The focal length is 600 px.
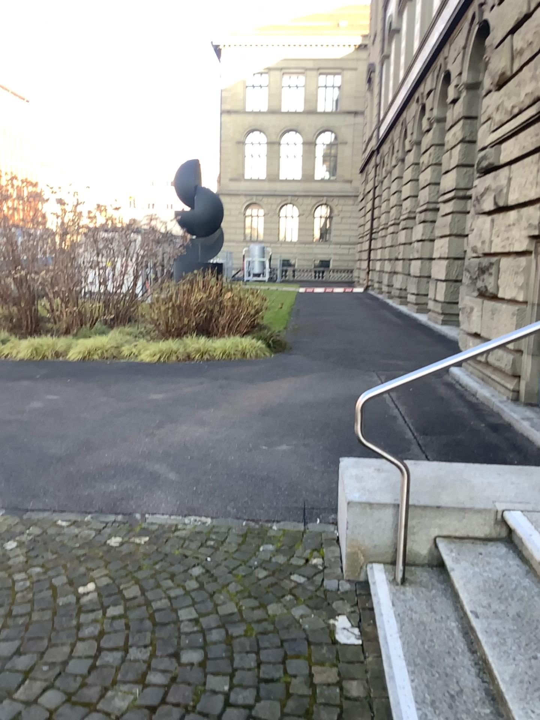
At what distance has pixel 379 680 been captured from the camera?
2.33 m

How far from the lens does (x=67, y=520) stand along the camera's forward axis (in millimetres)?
3785

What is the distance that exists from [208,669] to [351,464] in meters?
1.39

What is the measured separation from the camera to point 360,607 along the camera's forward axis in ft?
9.28

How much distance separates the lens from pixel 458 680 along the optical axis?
2.17 m

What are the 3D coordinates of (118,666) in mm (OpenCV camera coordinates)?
(-603, 1259, 2381)

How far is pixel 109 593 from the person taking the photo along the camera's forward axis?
2.93m

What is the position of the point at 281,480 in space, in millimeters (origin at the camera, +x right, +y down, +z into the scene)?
(93, 969, 4473)

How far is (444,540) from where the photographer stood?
2.94m

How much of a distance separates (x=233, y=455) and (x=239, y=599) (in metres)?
2.09

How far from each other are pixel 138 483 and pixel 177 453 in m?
0.64

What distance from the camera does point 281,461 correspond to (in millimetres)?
4863

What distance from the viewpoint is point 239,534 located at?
3.60 metres

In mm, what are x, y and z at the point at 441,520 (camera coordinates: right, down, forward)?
(849, 827, 2926)

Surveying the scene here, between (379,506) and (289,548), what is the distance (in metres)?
0.70

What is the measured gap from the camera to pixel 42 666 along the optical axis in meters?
2.36

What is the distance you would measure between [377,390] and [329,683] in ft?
3.88
